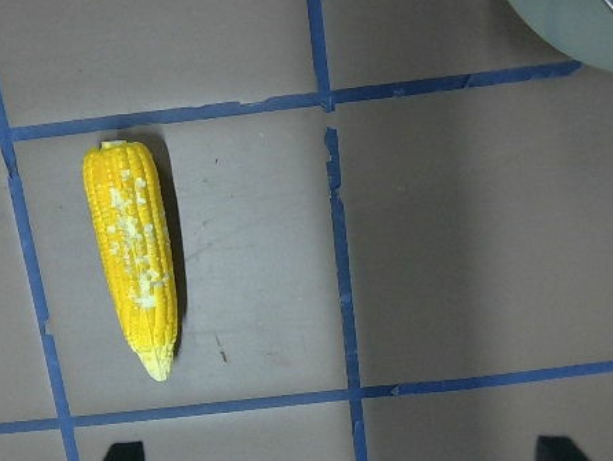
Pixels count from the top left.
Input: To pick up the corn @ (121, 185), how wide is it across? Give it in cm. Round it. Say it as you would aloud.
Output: five centimetres
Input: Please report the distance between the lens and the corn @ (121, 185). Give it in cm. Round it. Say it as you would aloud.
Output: forty-three centimetres
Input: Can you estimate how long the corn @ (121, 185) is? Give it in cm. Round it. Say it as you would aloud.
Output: eighteen centimetres
